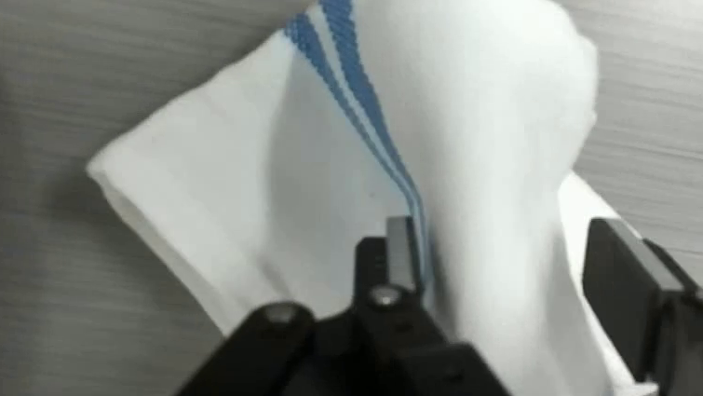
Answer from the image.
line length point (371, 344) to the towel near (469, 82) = 0.070 m
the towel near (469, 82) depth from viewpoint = 0.156 m
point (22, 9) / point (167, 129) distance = 0.060 m
